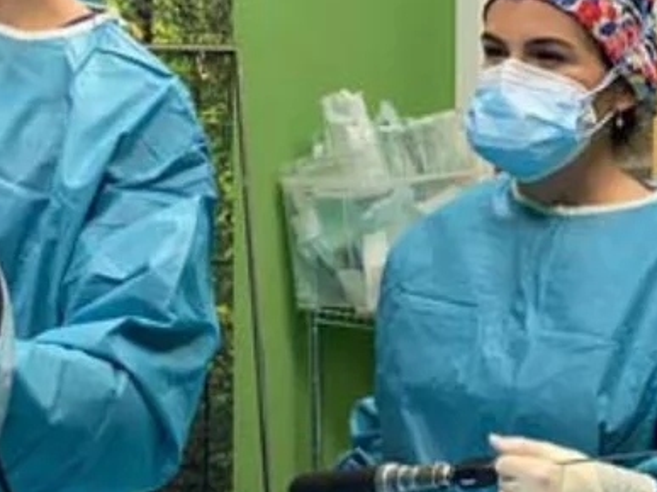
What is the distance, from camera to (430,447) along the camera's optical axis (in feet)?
6.86

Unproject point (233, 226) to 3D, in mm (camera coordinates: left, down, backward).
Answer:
(166, -34, -2849)

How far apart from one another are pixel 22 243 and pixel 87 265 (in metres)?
0.08

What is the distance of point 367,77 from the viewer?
3.17 m

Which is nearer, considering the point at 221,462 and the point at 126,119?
the point at 126,119

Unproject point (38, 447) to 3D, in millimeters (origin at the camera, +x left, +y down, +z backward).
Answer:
(235, 163, -1320)

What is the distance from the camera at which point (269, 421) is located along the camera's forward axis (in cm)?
299

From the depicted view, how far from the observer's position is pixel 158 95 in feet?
5.18

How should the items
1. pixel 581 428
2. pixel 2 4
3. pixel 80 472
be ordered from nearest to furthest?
pixel 80 472 < pixel 2 4 < pixel 581 428

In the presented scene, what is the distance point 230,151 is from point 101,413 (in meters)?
1.53

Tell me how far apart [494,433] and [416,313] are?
20 centimetres

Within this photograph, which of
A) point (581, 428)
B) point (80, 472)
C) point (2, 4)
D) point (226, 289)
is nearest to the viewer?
point (80, 472)

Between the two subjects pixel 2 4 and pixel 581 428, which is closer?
pixel 2 4

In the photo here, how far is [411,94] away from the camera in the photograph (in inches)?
128

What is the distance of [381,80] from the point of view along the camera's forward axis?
3199mm

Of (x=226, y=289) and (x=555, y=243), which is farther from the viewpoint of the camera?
(x=226, y=289)

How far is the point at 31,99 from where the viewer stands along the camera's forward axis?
60.7 inches

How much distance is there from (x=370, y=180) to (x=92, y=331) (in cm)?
155

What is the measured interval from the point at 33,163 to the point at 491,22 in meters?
0.85

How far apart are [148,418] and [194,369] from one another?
0.26 feet

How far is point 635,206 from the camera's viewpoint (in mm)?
2081

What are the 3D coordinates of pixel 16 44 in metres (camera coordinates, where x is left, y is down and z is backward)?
(0.30, -0.20, -1.58)

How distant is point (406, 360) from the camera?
213 centimetres
